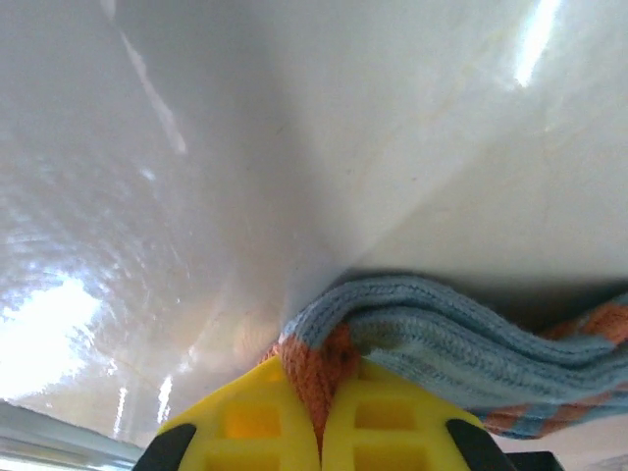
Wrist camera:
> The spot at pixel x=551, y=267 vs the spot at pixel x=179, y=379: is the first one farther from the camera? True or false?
false
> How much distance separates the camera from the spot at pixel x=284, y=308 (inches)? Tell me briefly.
Roughly 3.2 inches.
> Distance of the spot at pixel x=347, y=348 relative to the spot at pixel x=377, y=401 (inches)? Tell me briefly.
Around 0.4 inches, point to point.
